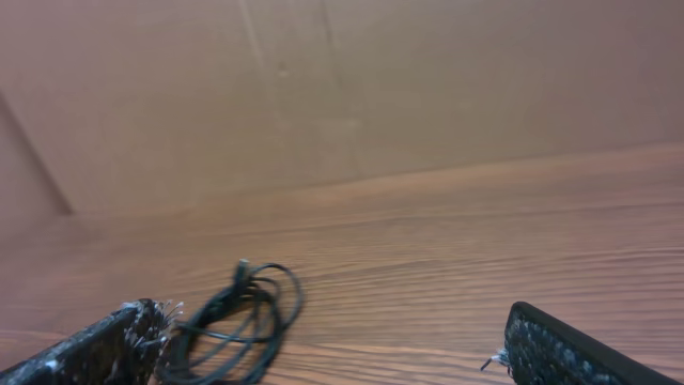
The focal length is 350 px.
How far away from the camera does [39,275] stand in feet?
2.088

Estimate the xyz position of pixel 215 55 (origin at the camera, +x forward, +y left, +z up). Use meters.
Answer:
(0.634, 0.227, 0.249)

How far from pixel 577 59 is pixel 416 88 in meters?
0.230

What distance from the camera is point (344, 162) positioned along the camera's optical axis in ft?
2.174

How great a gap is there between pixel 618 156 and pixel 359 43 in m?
0.425

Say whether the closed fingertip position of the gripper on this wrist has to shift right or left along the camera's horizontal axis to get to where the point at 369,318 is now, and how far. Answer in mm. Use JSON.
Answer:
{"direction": "right", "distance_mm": 31}

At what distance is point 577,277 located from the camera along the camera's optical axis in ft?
1.068

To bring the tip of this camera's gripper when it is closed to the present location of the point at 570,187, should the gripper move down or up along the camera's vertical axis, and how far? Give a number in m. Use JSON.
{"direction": "up", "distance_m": 0.039}

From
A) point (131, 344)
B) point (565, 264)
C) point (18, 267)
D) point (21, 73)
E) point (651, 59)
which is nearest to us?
point (131, 344)

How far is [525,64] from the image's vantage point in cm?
51.3

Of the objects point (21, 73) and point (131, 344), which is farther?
point (21, 73)

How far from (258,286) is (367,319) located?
5.51 inches

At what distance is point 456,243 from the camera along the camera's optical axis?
1.369 ft

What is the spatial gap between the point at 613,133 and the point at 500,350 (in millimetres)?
435

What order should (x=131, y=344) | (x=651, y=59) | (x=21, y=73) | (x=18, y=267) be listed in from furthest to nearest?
(x=21, y=73), (x=18, y=267), (x=651, y=59), (x=131, y=344)

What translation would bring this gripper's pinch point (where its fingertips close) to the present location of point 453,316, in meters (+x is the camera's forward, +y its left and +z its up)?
(0.227, -0.107, -0.082)

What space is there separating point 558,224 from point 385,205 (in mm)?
233

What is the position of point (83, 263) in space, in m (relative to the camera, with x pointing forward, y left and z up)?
(0.631, 0.469, -0.134)

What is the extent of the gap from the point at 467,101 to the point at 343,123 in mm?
213

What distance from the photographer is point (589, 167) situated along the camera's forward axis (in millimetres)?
499

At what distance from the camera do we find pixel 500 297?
1.074ft

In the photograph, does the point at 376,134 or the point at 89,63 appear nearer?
the point at 376,134

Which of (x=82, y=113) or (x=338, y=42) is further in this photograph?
(x=82, y=113)

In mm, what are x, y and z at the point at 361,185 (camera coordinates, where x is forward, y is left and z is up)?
(640, -42, 10)

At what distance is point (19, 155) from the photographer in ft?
2.926

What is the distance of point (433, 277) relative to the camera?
0.376 m

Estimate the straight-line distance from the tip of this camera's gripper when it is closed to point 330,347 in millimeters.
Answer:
257
